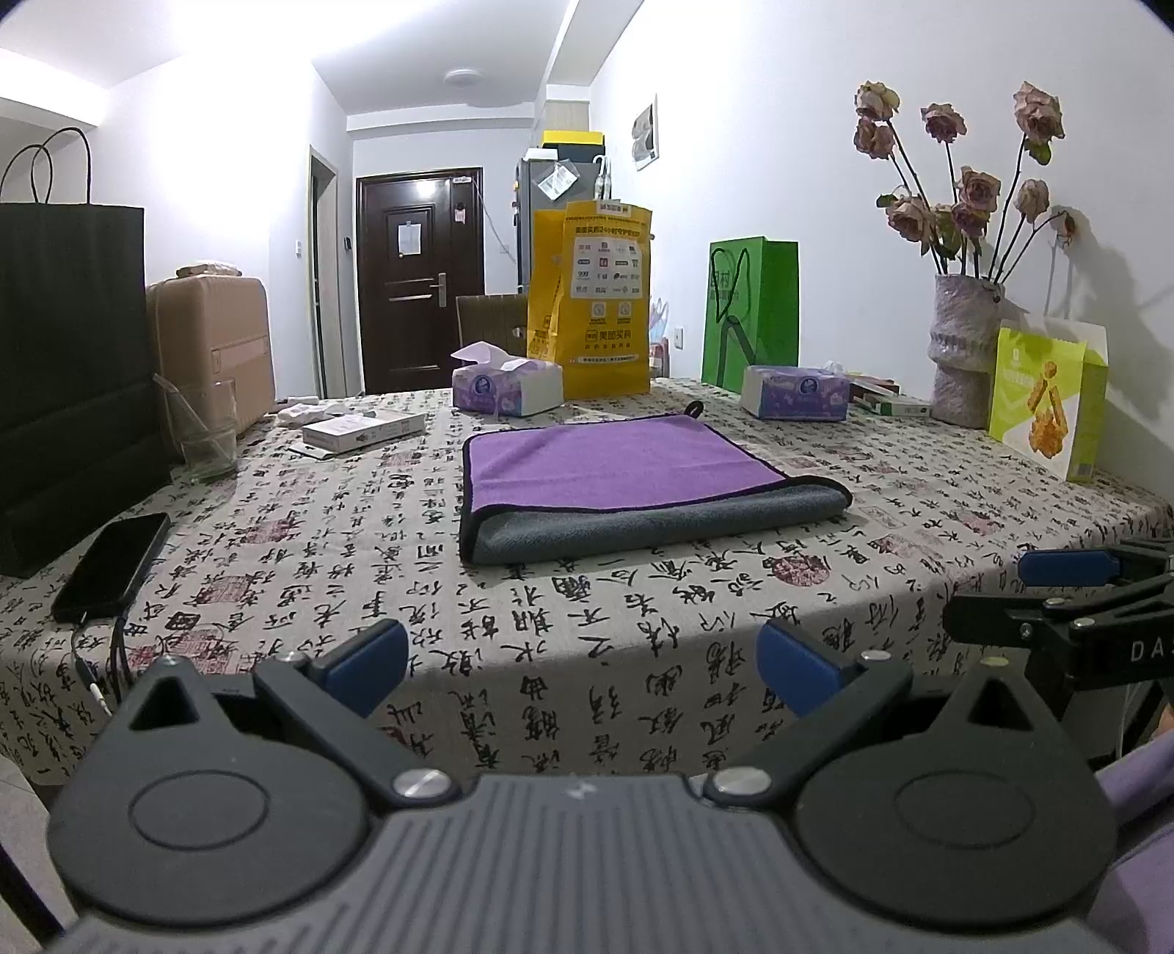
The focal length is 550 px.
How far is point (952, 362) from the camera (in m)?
0.690
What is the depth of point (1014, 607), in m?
0.143
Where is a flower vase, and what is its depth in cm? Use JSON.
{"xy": [963, 332], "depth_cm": 65.7}
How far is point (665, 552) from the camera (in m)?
0.355
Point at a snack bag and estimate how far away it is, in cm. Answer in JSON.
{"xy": [593, 329], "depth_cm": 78.4}
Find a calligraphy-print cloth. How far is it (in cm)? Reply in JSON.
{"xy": [596, 664], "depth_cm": 25.5}
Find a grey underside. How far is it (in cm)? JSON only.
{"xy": [523, 534], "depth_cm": 34.1}
